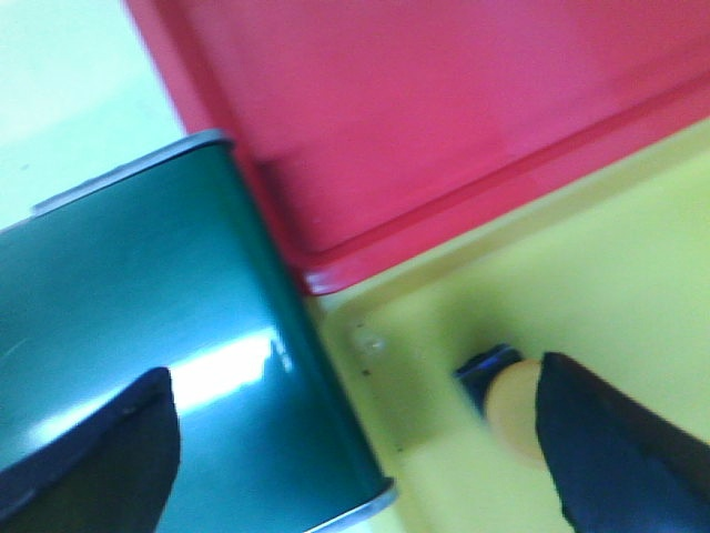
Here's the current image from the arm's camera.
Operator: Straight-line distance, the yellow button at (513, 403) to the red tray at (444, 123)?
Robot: Approximately 14.0 cm.
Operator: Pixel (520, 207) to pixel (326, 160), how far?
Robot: About 9.9 cm apart.
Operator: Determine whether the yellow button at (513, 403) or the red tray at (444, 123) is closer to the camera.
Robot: the yellow button
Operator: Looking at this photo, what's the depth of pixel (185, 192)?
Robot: I'd say 20.1 cm.
